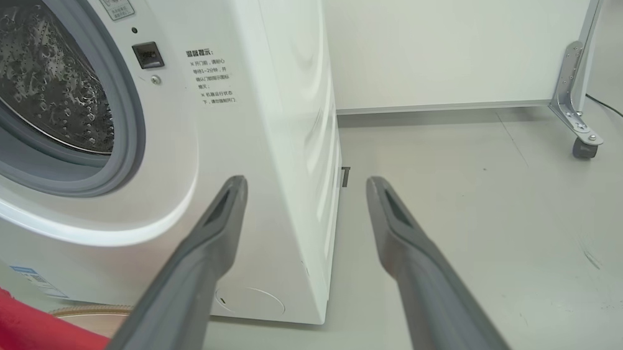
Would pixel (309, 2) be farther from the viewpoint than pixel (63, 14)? Yes
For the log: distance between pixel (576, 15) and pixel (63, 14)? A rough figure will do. ~99 cm
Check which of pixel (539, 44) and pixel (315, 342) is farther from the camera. Pixel (539, 44)
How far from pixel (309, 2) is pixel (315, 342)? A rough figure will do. ~55 cm
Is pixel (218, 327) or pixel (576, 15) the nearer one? Pixel (218, 327)
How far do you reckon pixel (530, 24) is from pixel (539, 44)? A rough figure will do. ~6 cm
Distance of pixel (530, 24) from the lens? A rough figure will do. ~75 cm
